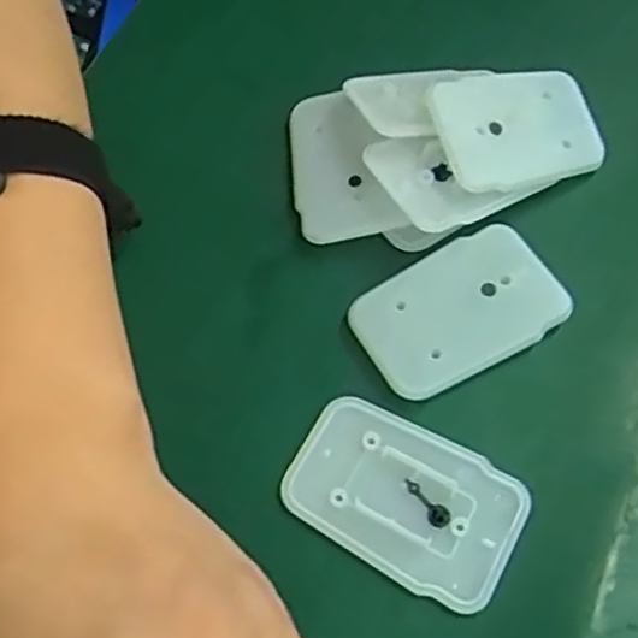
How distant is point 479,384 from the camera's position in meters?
0.272

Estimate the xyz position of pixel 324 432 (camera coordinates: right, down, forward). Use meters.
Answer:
(0.002, 0.036, 0.270)

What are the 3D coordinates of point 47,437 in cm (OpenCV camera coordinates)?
(-7.0, 3.0, 21.6)

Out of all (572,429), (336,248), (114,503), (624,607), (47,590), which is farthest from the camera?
(336,248)

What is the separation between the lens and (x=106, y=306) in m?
0.246

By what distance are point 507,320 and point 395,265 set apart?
0.043 meters

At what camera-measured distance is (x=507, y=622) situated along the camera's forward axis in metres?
0.241

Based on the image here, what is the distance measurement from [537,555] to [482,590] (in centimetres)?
1.9

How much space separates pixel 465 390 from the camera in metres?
0.270

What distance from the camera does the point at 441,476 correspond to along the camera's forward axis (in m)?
0.261

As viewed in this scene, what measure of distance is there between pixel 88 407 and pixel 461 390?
116 millimetres

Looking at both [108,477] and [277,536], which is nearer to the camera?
[108,477]

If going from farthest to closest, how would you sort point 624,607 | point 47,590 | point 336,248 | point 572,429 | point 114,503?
point 336,248 > point 572,429 > point 624,607 > point 114,503 > point 47,590

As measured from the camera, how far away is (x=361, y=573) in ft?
0.828

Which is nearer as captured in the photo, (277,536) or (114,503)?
(114,503)

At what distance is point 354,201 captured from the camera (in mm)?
299

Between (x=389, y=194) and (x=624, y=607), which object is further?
(x=389, y=194)

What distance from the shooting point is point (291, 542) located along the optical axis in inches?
10.13

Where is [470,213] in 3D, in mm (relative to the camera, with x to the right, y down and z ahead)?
(52, -36, 286)

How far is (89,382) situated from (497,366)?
12.9 cm

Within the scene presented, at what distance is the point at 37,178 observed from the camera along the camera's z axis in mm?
244

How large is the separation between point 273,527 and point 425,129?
0.473ft

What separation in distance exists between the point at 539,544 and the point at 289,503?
0.247 ft
